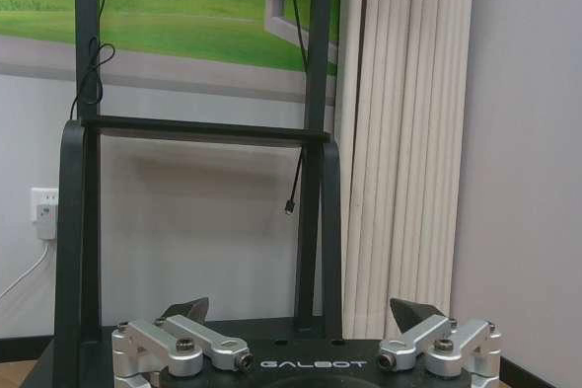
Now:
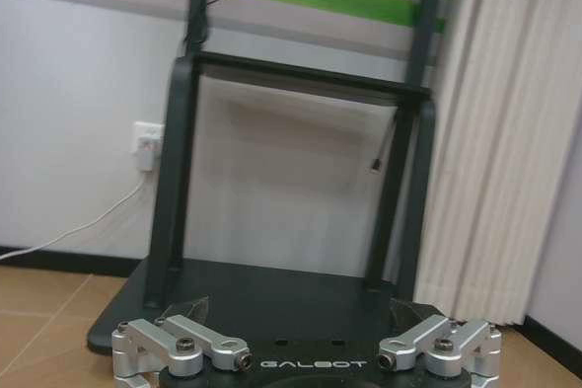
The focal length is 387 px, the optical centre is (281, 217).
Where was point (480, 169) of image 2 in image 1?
[387, 197]
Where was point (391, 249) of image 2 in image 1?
[316, 285]
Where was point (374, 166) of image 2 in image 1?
[287, 207]
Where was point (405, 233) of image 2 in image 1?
[324, 271]
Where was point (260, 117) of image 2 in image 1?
[169, 170]
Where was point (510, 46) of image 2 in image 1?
[394, 85]
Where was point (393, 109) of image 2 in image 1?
[298, 150]
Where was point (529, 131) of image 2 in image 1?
[423, 159]
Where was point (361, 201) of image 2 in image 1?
[282, 241]
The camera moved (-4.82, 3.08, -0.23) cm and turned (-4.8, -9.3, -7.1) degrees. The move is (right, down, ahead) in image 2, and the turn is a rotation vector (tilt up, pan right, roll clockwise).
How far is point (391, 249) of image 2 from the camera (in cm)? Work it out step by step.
Same point in image 1: (316, 285)
Lens distortion: small
Corrected for the turn = (316, 285) rotated by (4.8, 9.3, 7.1) degrees = (373, 261)
Shift in x = 373 − 391 = -18 px
Pixels from centre = 373 − 281 = 92 px
Depth = (focal length × move right − pixels from centre × move ahead) ÷ shift = (387 × (-4.82) − 92 × (-0.23)) ÷ (-18) = (-1865.34 − (-21.16)) ÷ (-18) = -1844.18 ÷ (-18) = 102.5 cm
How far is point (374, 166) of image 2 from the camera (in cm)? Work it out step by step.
Same point in image 1: (287, 207)
Lens distortion: small
Corrected for the turn = (287, 207) rotated by (4.8, 9.3, 7.1) degrees = (354, 179)
Shift in x = 354 − 374 = -20 px
Pixels from centre = 354 − 281 = 73 px
Depth = (focal length × move right − pixels from centre × move ahead) ÷ shift = (387 × (-4.82) − 73 × (-0.23)) ÷ (-20) = (-1865.34 − (-16.79)) ÷ (-20) = -1848.55 ÷ (-20) = 92.4 cm
